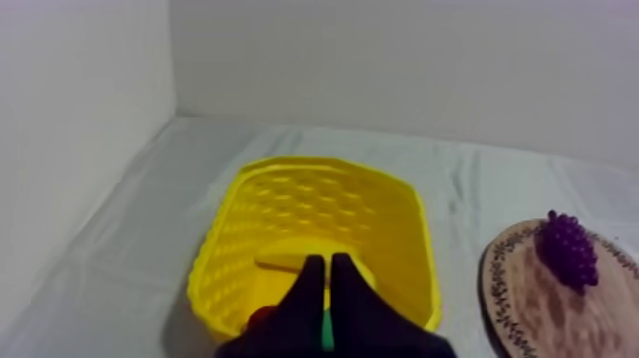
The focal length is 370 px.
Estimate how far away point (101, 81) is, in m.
0.467
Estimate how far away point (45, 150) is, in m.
0.365
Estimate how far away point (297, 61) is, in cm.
67.9
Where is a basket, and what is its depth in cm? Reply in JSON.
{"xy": [314, 238], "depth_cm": 44.2}
